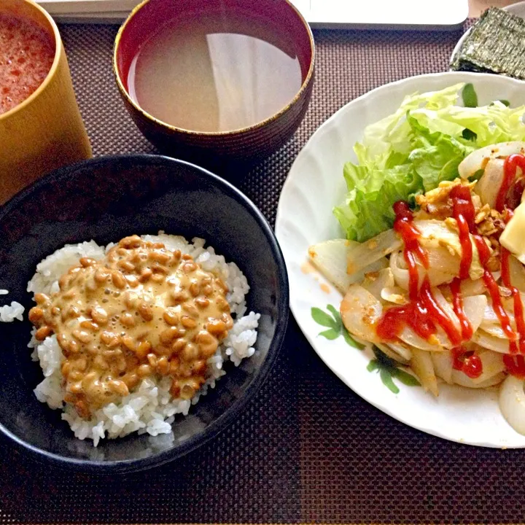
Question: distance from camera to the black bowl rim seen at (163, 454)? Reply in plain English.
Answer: The distance between the camera and the black bowl rim seen at (163, 454) comes out to 38 centimetres.

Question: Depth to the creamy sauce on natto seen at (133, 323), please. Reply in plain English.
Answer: The creamy sauce on natto seen at (133, 323) appears at a camera distance of 41 centimetres.

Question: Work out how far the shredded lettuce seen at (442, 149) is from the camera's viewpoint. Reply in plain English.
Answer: The shredded lettuce seen at (442, 149) appears at a camera distance of 48 centimetres.

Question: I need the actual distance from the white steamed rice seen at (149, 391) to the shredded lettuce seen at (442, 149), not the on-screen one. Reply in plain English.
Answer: The Euclidean distance from the white steamed rice seen at (149, 391) to the shredded lettuce seen at (442, 149) measures 21 centimetres.

